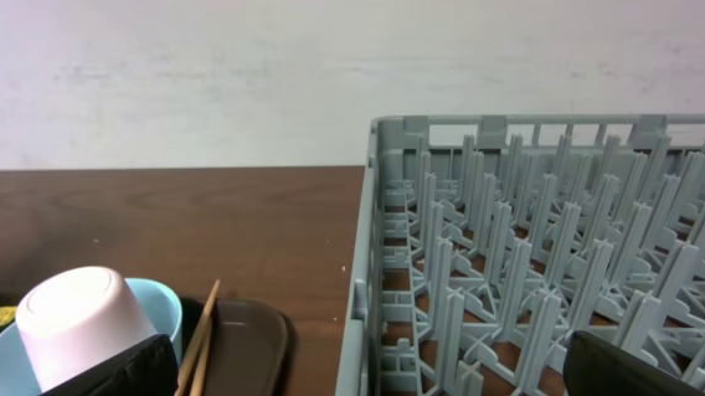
need to line up on the small light-blue bowl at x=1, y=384, how much each way
I need it in cm. Answer: left by 22.8 cm, then down by 12.7 cm
What forward advance puts the fingertips level with the small light-blue bowl (cm)? Answer: approximately 11.3 cm
Which is closer to the gripper's fingertips, the pale round cup at x=82, y=320 or the tray at x=611, y=230? Answer: the pale round cup
